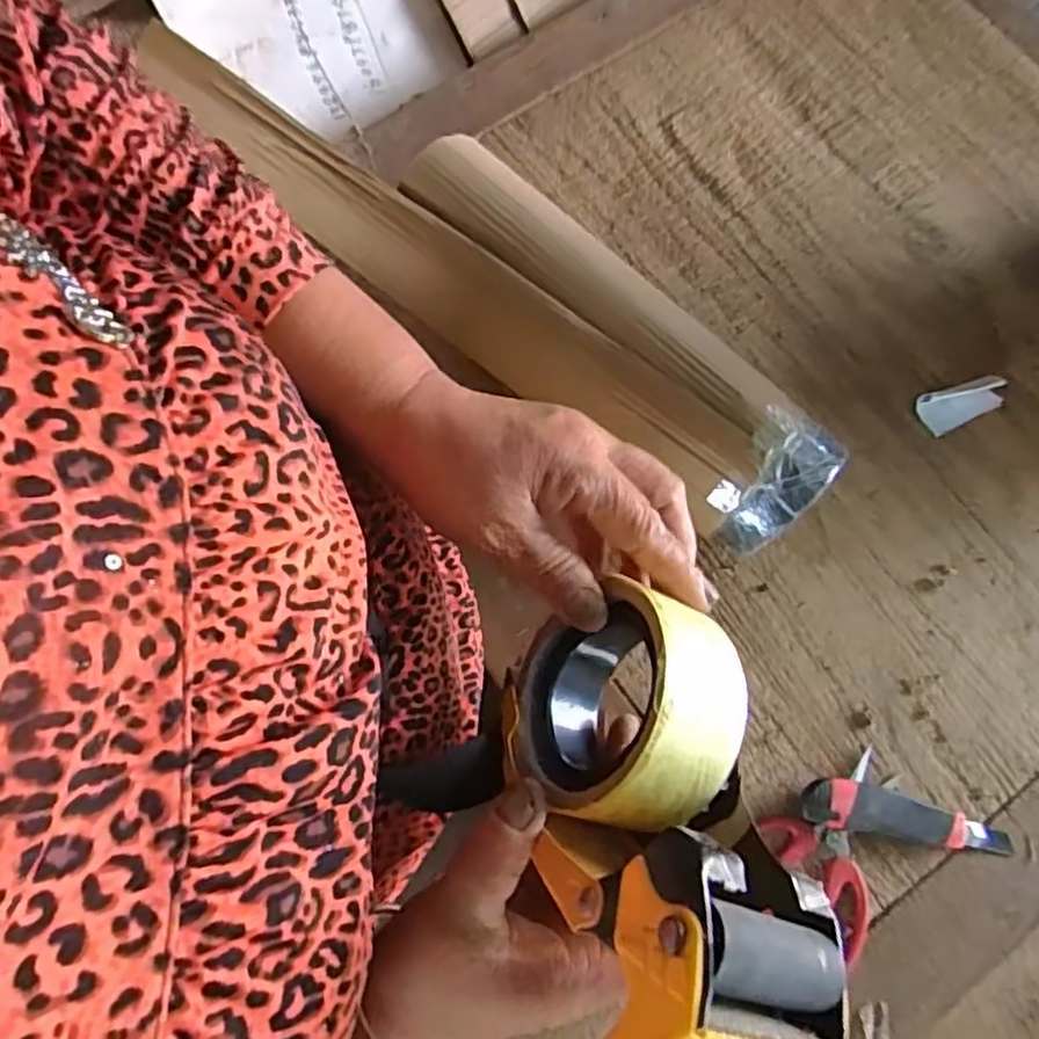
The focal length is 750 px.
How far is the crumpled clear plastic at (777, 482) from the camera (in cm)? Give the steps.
Edge pixels: (814, 422), (726, 553)
Physical span across the line of sight ≈ 13.1 cm
Span in pixels = √((814 - 726)² + (553 - 422)²) = 158 px
Depth = focal length · physical span / span in pixels = 750 · 13.1 / 158 = 62.2 cm
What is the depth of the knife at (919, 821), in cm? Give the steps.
Edge pixels: (799, 796), (1010, 839)
Physical span across the line of sight ≈ 18.2 cm
Span in pixels = √((1010 - 799)² + (839 - 796)²) = 215 px
Depth = focal length · physical span / span in pixels = 750 · 18.2 / 215 = 63.5 cm
